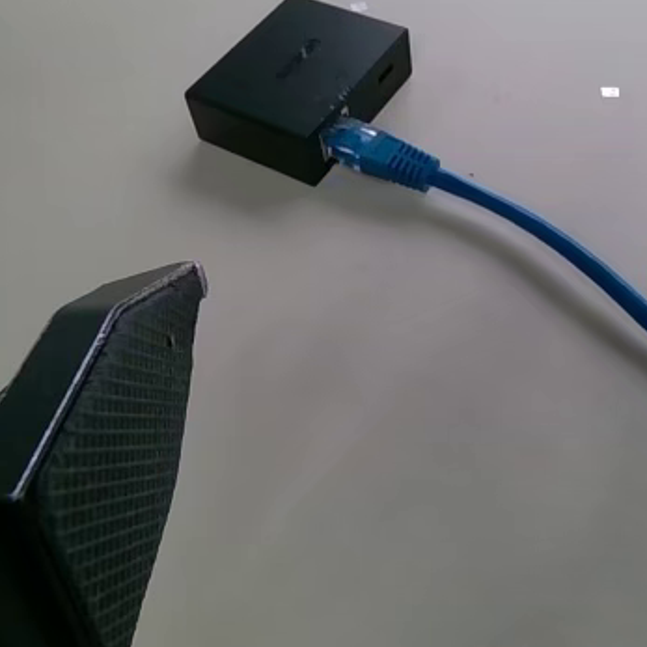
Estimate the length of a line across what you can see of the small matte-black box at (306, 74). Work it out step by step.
Real span ≈ 5.6 cm
Edges: (238, 153), (359, 14)
Span in pixels = √((359 − 238)² + (153 − 14)²) = 184 px
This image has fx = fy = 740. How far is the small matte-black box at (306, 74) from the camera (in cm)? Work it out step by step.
Distance = focal length × real span ÷ span in pixels = 740 × 5.6 ÷ 184 = 22.5 cm
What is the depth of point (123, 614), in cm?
6.9
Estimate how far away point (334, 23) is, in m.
0.219
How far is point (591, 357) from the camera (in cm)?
16.0
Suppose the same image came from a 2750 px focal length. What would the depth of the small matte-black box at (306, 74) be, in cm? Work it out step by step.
Distance = focal length × real span ÷ span in pixels = 2750 × 5.6 ÷ 184 = 83.7 cm
